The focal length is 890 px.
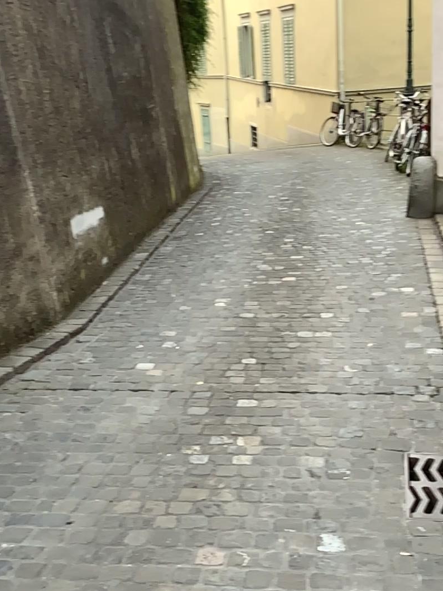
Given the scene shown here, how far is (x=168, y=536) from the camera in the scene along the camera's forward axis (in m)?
2.83

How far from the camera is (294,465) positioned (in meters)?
3.31

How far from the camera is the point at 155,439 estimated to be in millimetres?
3595

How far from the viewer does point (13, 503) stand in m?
3.10

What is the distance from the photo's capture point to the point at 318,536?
2794 mm

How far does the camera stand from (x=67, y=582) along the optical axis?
258cm

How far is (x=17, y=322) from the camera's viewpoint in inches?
192
